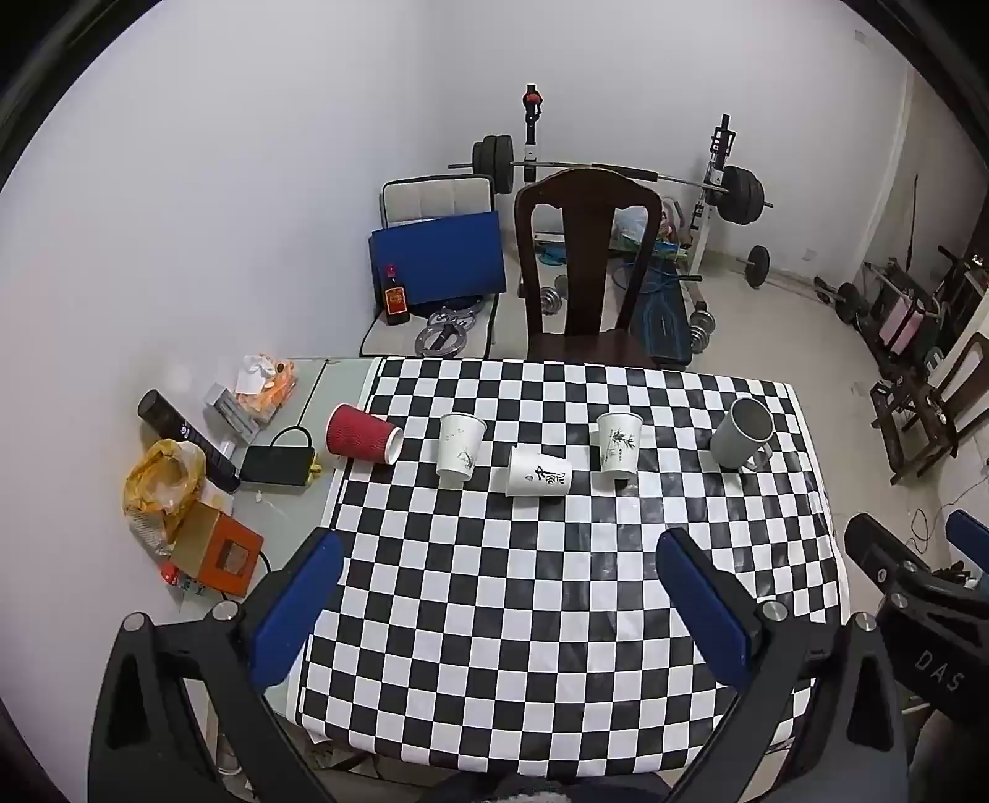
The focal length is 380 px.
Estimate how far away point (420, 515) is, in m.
0.532
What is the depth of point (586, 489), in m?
0.539
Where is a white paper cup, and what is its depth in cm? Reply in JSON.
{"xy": [462, 433], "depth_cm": 53.9}
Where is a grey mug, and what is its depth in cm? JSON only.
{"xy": [743, 416], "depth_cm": 51.7}
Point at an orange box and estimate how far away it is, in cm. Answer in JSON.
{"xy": [214, 547], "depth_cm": 40.2}
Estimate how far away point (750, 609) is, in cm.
6.6
